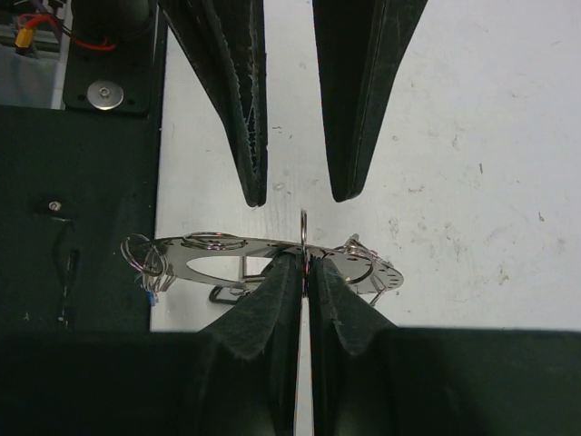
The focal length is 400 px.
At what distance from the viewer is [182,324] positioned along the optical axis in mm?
328

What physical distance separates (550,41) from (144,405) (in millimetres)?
676

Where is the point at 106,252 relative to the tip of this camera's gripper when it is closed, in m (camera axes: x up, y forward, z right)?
(-0.010, 0.179, -0.155)

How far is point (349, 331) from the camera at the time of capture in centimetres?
7.7

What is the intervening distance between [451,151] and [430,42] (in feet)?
0.477

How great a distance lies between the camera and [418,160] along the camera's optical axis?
424 mm

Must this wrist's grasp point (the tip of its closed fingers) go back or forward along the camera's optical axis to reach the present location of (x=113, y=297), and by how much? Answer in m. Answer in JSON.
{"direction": "forward", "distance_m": 0.172}

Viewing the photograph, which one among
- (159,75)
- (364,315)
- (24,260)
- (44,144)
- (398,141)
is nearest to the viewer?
(364,315)

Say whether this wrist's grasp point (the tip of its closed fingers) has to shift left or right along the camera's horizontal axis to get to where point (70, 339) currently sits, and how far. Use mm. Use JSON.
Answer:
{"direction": "left", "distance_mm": 25}

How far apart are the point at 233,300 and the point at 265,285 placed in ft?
0.790

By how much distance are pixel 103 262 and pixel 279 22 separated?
0.998 ft

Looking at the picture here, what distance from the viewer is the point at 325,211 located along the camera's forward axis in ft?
1.257

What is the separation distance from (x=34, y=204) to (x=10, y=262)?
0.158 ft

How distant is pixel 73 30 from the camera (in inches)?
14.39

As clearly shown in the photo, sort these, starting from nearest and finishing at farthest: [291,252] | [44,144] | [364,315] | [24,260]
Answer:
1. [364,315]
2. [291,252]
3. [24,260]
4. [44,144]

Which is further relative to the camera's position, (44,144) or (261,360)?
(44,144)

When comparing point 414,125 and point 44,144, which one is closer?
point 44,144

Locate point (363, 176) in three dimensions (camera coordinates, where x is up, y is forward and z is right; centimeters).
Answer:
(1.2, 11.8, 2.2)

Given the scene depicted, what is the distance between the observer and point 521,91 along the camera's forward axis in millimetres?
488

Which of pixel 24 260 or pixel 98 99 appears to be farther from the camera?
pixel 98 99

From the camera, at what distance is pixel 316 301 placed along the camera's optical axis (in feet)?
0.350

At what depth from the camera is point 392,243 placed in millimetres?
390

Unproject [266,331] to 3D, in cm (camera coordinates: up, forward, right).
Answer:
(-2.3, 7.9, -0.5)

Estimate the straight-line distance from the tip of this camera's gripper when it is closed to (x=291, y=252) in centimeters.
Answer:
0.7

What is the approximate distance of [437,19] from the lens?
48.7 centimetres

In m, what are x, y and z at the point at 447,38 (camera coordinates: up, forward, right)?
(0.226, 0.482, 0.198)

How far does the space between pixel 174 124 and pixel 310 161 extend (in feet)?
0.437
